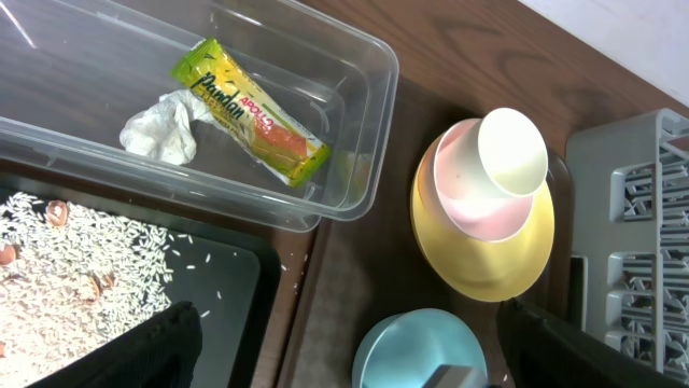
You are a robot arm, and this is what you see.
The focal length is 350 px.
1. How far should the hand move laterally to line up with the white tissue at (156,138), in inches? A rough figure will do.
5 inches left.
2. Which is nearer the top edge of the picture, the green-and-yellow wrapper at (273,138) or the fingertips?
The green-and-yellow wrapper at (273,138).
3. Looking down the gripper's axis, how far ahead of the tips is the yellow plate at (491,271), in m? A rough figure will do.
Approximately 0.23 metres.
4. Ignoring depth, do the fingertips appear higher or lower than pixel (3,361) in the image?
Higher.
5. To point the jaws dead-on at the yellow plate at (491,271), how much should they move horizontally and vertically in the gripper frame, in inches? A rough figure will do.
6 inches right / 6 inches down.
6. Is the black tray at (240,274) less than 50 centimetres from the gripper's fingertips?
Yes.
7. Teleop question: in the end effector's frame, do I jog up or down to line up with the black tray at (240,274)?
Down.
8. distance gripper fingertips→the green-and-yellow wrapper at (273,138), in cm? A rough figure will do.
Approximately 23 centimetres.
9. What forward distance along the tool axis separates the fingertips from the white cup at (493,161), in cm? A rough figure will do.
Approximately 21 centimetres.
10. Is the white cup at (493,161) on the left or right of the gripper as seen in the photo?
Right.
